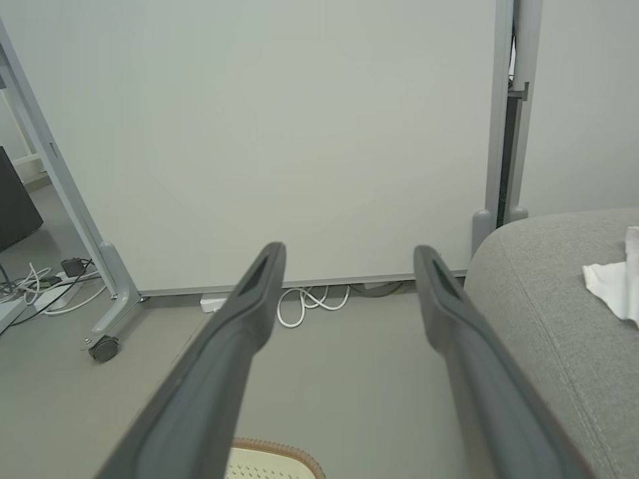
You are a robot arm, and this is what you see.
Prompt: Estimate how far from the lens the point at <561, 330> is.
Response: The depth is 10.4in.

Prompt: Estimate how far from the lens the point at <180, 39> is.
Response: The depth is 25.0in.

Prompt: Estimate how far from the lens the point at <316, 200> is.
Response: The depth is 29.7in.

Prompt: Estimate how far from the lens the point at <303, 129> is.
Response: The depth is 26.8in.

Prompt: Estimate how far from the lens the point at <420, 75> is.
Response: The depth is 23.5in.

